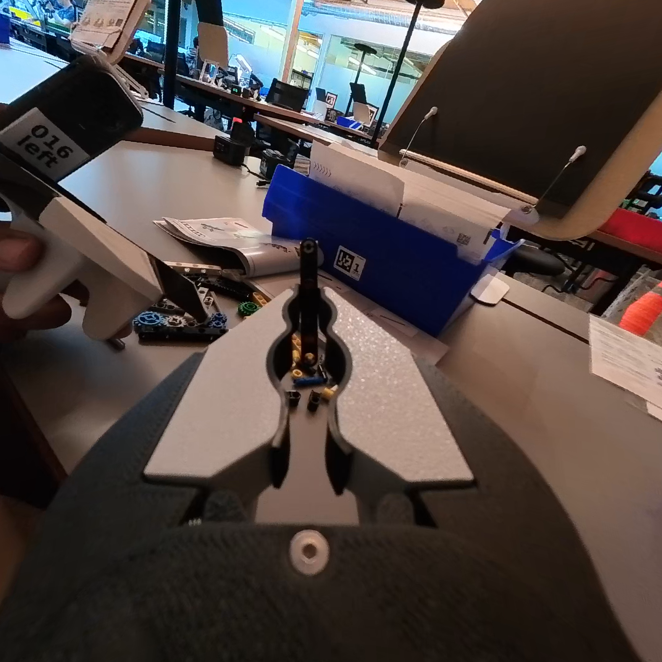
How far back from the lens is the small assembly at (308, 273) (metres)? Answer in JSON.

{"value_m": 0.143}

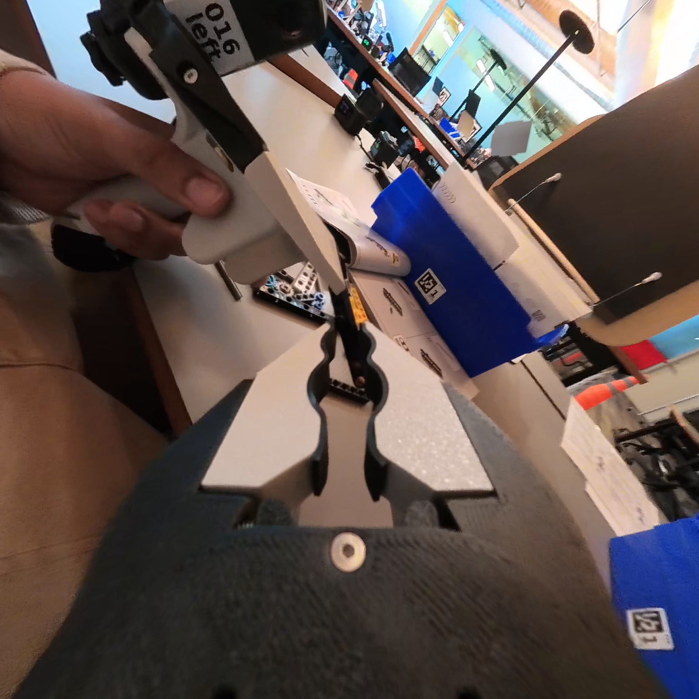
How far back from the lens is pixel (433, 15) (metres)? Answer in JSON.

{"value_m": 4.889}

